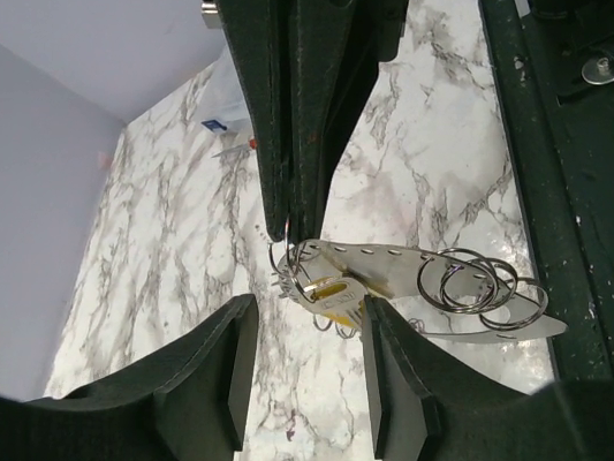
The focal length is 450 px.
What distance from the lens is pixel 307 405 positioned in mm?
366

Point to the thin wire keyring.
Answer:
[281, 254]

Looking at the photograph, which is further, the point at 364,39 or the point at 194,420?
the point at 364,39

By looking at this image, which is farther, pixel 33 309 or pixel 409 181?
pixel 33 309

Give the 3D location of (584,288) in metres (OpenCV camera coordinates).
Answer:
(0.175, 0.036, 0.272)

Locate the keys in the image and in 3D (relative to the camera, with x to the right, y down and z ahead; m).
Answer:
(332, 293), at (0.009, 0.021, 0.152)

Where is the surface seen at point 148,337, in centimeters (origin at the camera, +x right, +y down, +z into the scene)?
(-19.5, 13.1, 55.7)

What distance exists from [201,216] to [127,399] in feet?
1.764

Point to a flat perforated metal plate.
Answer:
(386, 261)

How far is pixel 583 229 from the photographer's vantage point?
287mm

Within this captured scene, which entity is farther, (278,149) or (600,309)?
(600,309)

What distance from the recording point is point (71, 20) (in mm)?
753

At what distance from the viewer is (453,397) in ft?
0.227

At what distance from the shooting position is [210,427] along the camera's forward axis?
10.0 cm

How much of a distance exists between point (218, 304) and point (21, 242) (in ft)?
1.415

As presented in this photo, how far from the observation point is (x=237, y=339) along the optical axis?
0.126 metres

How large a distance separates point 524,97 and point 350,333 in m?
0.238

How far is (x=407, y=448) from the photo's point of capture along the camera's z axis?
0.080 meters

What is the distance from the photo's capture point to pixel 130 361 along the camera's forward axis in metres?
0.560

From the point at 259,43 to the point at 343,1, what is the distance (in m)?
0.026
